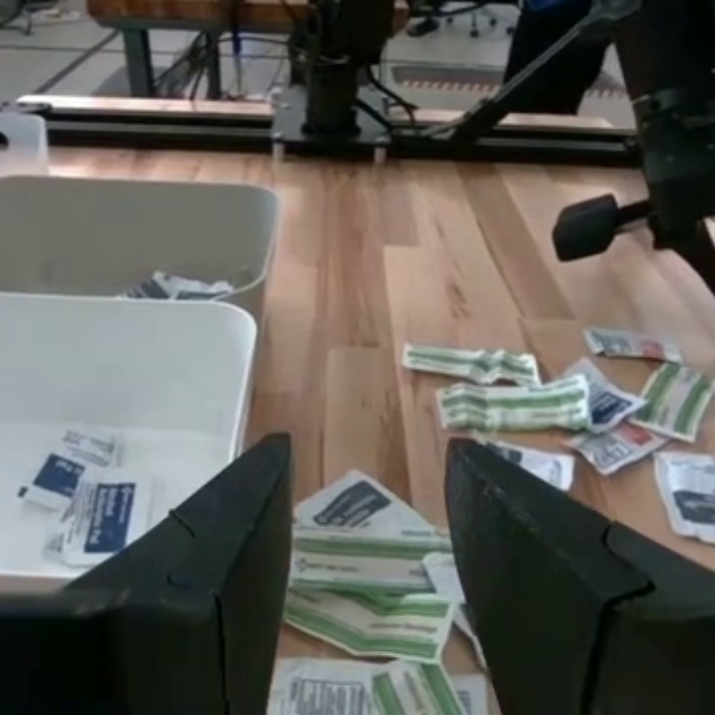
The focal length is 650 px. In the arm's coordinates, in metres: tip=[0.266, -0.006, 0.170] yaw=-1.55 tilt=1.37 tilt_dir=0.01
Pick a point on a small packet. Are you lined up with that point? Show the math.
Small packet: at (708, 485)
Spot straight below the gripper: below the image
Offset right in the image ≈ 0.190 m
Offset up in the image ≈ 0.161 m
Image right, in the arm's axes = (cos(yaw), sin(yaw)) = (cos(-1.55), sin(-1.55)) = (0.021, -1.000)
Image up, in the arm's axes = (-sin(yaw), cos(yaw)) = (1.000, 0.021)
Move = offset right · image right + offset up · image up = 0.190 · (0.021, -1.000) + 0.161 · (1.000, 0.021) = (0.165, -0.187) m
Target = tip + move = (0.266, -0.006) + (0.165, -0.187) = (0.431, -0.193) m
Length of the move = √(0.165² + (-0.187)²) = 0.249 m
Lined up (within 0.02 m)? 0.249 ≥ 0.02, so no
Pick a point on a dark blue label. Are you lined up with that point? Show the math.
Dark blue label: at (112, 495)
Spot straight below the gripper: below the image
Offset right in the image ≈ -0.104 m
Offset up in the image ≈ 0.138 m
Image right, in the arm's axes = (cos(yaw), sin(yaw)) = (cos(-1.55), sin(-1.55)) = (0.021, -1.000)
Image up, in the arm's axes = (-sin(yaw), cos(yaw)) = (1.000, 0.021)
Move = offset right · image right + offset up · image up = -0.104 · (0.021, -1.000) + 0.138 · (1.000, 0.021) = (0.136, 0.107) m
Target = tip + move = (0.266, -0.006) + (0.136, 0.107) = (0.402, 0.101) m
Length of the move = √(0.136² + 0.107²) = 0.173 m
Lined up (within 0.02 m)? 0.173 ≥ 0.02, so no
